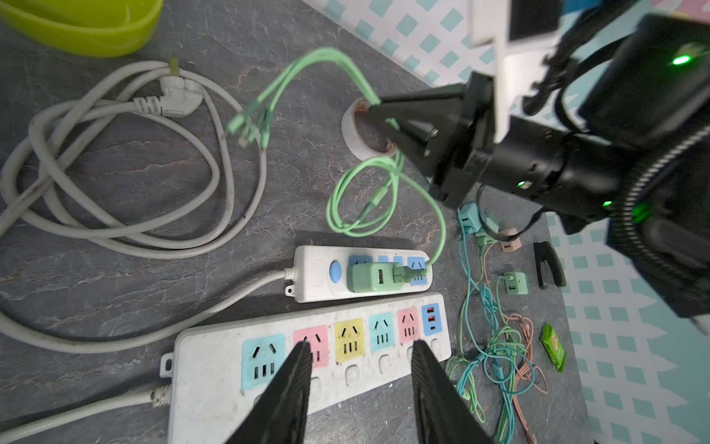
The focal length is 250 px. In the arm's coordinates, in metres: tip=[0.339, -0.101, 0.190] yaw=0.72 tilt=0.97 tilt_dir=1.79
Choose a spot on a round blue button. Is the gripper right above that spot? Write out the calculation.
Round blue button: at (336, 270)
Spot straight below the gripper: (261, 331)
Gap right in the picture ≈ 0.068 m
Gap up in the picture ≈ 0.051 m
Picture right, in the arm's axes = (cos(yaw), sin(yaw)) = (cos(0.72), sin(0.72)) = (0.752, 0.659)
Picture up, in the arm's axes = (-sin(yaw), cos(yaw)) = (-0.659, 0.752)
Move = gap right × picture right + gap up × picture up = 0.068 × (0.752, 0.659) + 0.051 × (-0.659, 0.752) = (0.018, 0.083) m
Target = tip + move = (0.339, -0.101) + (0.018, 0.083) = (0.357, -0.018) m
Length of the move = √(0.018² + 0.083²) = 0.085 m
Lined up (within 0.02 m)? 0.085 ≥ 0.02, so no
